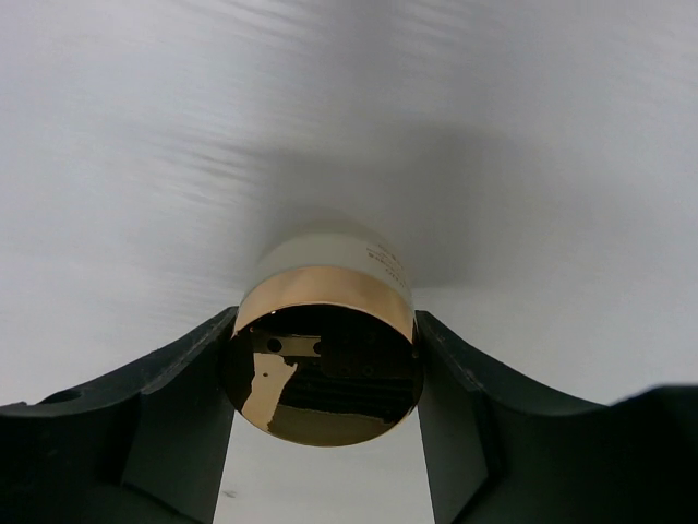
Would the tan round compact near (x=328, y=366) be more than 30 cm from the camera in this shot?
no
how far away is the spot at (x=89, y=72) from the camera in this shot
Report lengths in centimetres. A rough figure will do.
That's 12 cm.
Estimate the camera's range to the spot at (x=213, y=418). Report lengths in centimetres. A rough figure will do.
Around 11 cm.
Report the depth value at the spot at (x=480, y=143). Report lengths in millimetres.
About 131 mm.
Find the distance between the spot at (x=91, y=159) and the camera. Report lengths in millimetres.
The camera is 136 mm from the spot at (x=91, y=159).
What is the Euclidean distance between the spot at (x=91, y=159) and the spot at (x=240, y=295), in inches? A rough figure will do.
Close to 3 in.
